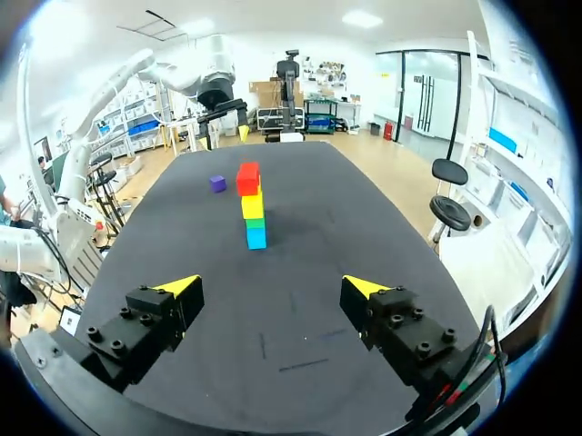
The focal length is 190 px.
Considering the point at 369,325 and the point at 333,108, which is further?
the point at 333,108

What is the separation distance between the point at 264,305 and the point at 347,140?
4.069 metres

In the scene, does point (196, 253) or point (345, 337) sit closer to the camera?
point (345, 337)

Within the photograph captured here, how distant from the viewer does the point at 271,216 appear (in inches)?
15.49

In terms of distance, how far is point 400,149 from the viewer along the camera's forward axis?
3.407m

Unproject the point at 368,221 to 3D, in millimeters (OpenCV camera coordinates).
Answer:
(190, 21, 374)

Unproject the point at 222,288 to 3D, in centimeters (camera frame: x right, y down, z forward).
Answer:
(-8.2, 11.3, 25.8)

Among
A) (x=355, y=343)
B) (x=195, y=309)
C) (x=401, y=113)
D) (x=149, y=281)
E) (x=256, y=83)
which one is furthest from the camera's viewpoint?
(x=401, y=113)

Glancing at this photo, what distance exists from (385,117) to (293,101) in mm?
3251

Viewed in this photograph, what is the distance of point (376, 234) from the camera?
1.116 feet

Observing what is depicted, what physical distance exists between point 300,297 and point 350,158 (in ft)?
9.677

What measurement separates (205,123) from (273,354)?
1.645 feet

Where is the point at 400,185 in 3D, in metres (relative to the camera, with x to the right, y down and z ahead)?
(1.579, -0.333, 2.114)

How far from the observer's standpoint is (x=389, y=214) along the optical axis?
38.9 centimetres

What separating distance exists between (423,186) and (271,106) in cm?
317.0

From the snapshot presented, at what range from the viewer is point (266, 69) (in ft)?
11.004

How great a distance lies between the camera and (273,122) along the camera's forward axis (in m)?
3.591

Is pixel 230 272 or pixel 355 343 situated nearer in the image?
pixel 355 343

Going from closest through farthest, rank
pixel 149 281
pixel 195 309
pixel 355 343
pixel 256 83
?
pixel 195 309, pixel 355 343, pixel 149 281, pixel 256 83

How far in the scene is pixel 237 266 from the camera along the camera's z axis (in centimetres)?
29.2

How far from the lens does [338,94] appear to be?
12.879ft

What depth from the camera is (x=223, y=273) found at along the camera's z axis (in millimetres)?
280

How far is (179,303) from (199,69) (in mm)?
582
